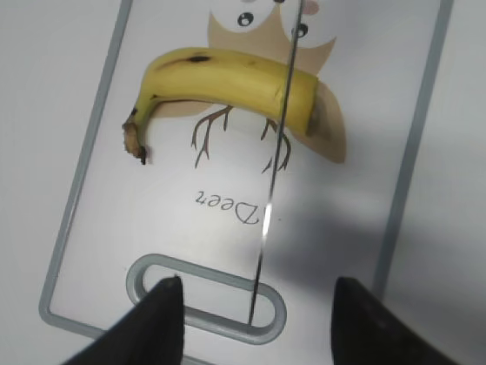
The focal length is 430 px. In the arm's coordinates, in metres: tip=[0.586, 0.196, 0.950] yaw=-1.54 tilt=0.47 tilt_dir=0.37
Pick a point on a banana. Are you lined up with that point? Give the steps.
Banana: at (228, 77)
Where the gripper would land: (296, 265)
Gap right in the image ≈ -0.039 m
Gap up in the image ≈ 0.117 m
Image right, in the arm's axes = (cos(yaw), sin(yaw)) = (cos(-1.54), sin(-1.54)) = (0.031, -1.000)
Image up, in the arm's axes = (-sin(yaw), cos(yaw)) = (1.000, 0.031)
Move = gap right * image right + gap up * image up = -0.039 * (0.031, -1.000) + 0.117 * (1.000, 0.031) = (0.116, 0.043) m
Goal = tip + move = (0.586, 0.196) + (0.116, 0.043) = (0.702, 0.239) m
Length of the move = sqrt(0.116^2 + 0.043^2) = 0.124 m
Lined up (within 0.02 m)? 0.124 >= 0.02, so no
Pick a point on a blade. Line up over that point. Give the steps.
Blade: at (282, 121)
Where the gripper would land: (296, 265)
Gap right in the image ≈ -0.006 m
Gap up in the image ≈ 0.091 m
Image right, in the arm's axes = (cos(yaw), sin(yaw)) = (cos(-1.54), sin(-1.54)) = (0.031, -1.000)
Image up, in the arm's axes = (-sin(yaw), cos(yaw)) = (1.000, 0.031)
Move = gap right * image right + gap up * image up = -0.006 * (0.031, -1.000) + 0.091 * (1.000, 0.031) = (0.091, 0.009) m
Goal = tip + move = (0.586, 0.196) + (0.091, 0.009) = (0.677, 0.205) m
Length of the move = sqrt(0.091^2 + 0.009^2) = 0.091 m
Lined up already (within 0.02 m)? 0.091 >= 0.02, so no
